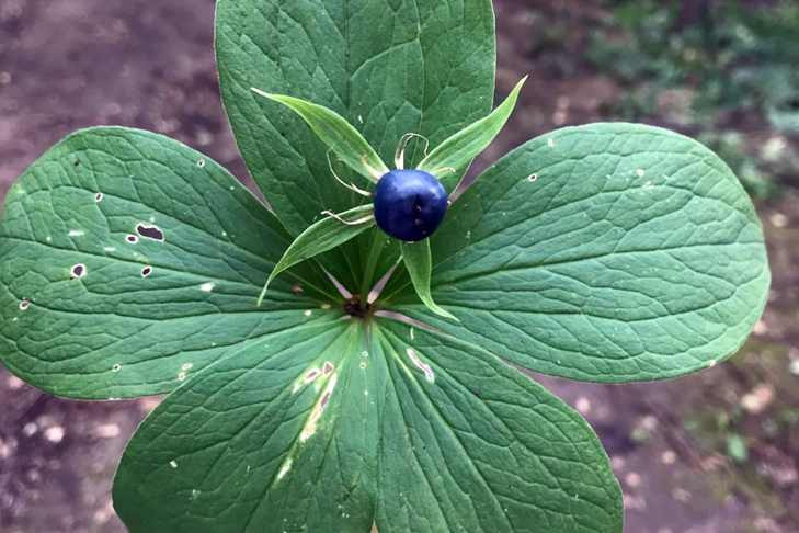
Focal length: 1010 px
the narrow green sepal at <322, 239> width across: 5 mm.
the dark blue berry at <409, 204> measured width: 10 mm.
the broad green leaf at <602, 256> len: 62 mm.
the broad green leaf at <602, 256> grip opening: 42 mm.
